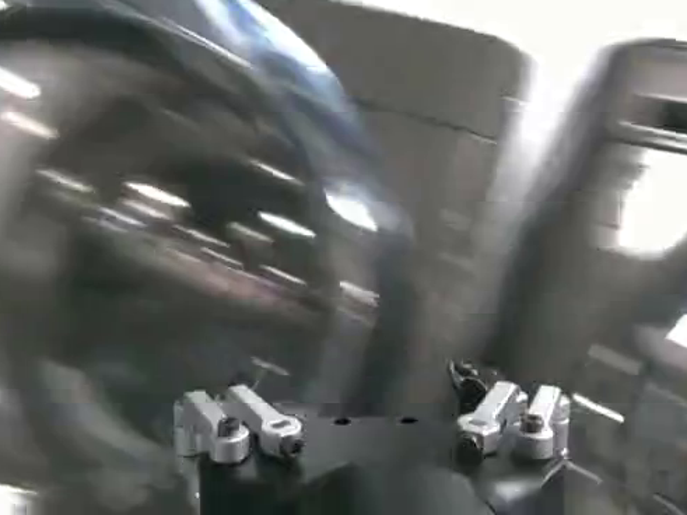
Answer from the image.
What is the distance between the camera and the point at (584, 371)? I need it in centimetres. Looks like 54.5 centimetres.
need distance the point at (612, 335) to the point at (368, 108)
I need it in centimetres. The distance is about 41.5 centimetres.
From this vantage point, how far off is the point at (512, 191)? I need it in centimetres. Roughly 58.6 centimetres.
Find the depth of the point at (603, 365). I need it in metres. Close to 0.541 metres.
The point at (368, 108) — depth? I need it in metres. About 0.622 metres from the camera.
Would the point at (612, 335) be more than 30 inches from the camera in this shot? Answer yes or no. no
